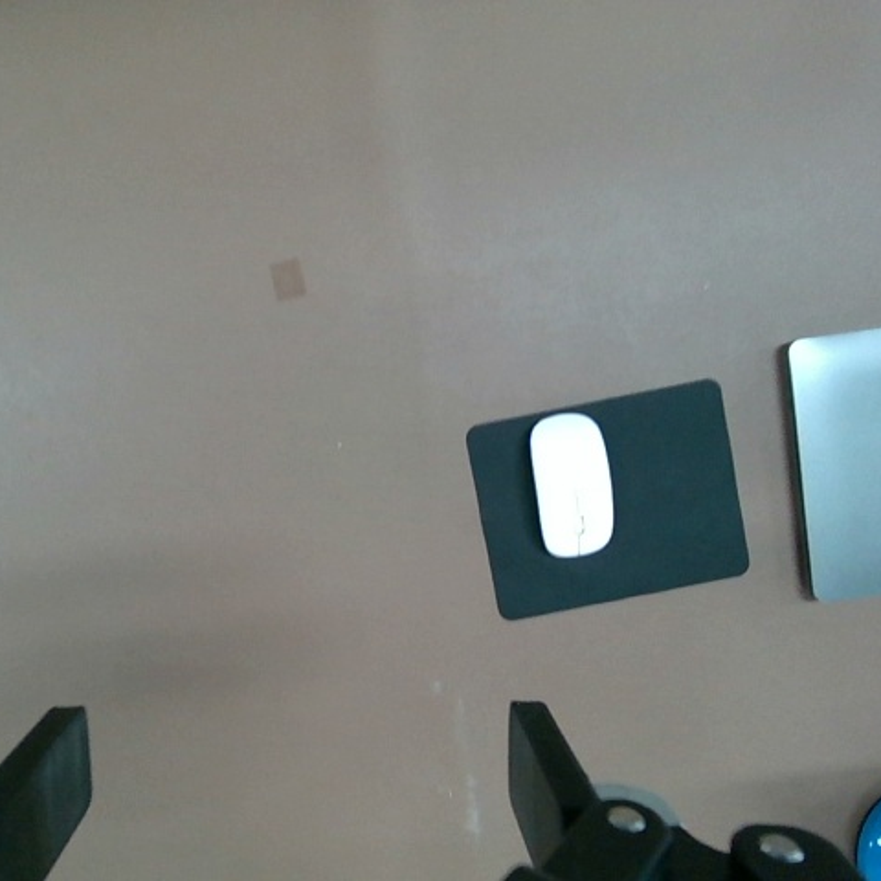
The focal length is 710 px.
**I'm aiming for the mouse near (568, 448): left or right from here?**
I'm going with right.

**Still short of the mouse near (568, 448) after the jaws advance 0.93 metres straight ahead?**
No.

